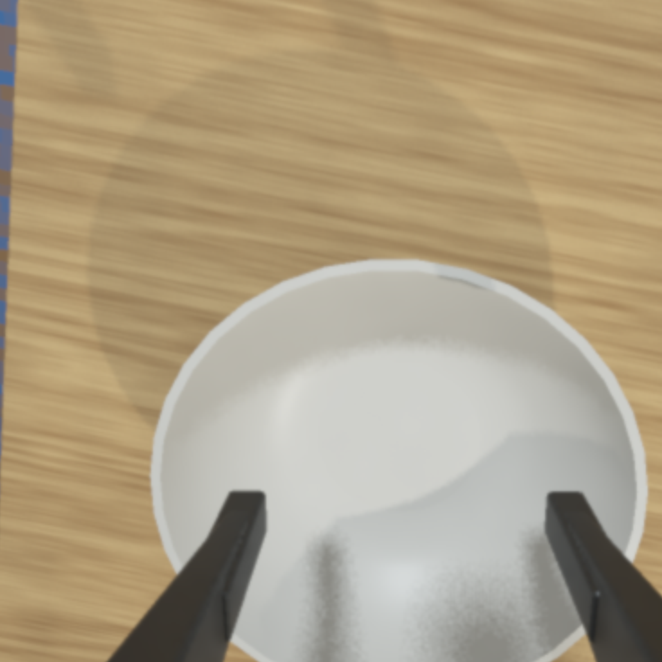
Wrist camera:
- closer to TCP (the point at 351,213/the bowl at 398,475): The bowl at 398,475
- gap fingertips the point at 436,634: 10 cm
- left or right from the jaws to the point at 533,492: Right
